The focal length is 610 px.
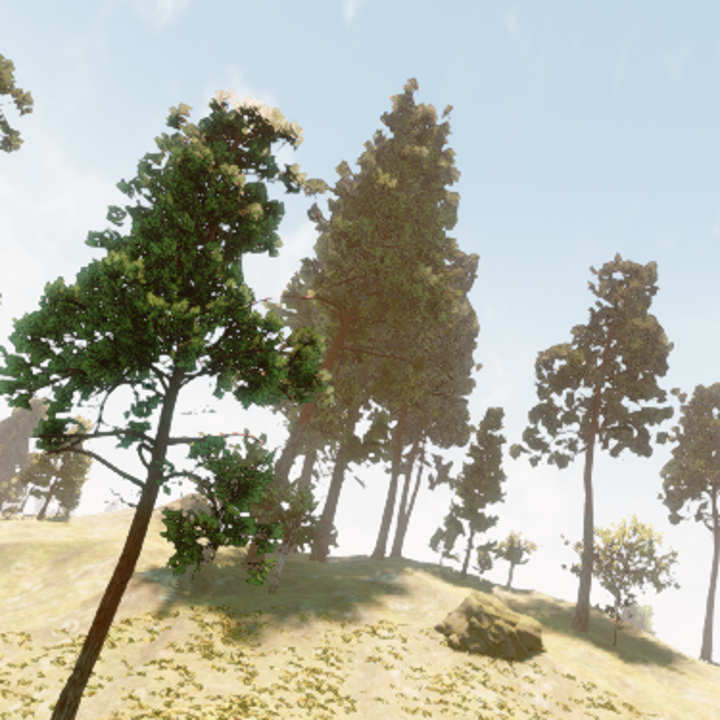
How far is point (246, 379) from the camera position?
698 inches

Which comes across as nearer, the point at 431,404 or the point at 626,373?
the point at 626,373

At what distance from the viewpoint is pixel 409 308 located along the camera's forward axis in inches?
2257

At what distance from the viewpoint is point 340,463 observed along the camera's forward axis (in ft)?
183

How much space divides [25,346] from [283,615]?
26323mm

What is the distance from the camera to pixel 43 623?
3453 centimetres

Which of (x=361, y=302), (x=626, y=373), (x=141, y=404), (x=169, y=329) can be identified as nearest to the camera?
(x=169, y=329)

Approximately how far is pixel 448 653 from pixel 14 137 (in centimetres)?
3990

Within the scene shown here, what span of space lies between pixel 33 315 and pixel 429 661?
27530 mm

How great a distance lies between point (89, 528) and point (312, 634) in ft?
105

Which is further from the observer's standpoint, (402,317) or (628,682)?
(402,317)

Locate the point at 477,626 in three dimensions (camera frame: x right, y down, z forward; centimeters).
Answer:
(681, 1538, 3500)

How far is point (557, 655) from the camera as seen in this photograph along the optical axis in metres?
36.7

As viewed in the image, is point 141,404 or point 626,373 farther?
point 626,373

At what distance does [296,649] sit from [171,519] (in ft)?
65.8

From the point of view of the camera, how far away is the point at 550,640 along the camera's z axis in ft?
130

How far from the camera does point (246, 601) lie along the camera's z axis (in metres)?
38.1

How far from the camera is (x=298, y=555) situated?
66.0m

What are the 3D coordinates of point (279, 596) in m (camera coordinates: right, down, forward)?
(-5.21, 15.53, 40.46)

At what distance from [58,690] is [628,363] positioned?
5130cm

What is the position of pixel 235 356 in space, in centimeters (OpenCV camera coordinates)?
(-356, -10, 1787)

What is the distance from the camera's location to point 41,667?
29951 millimetres

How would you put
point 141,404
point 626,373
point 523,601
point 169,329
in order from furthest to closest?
point 626,373 > point 523,601 > point 141,404 > point 169,329
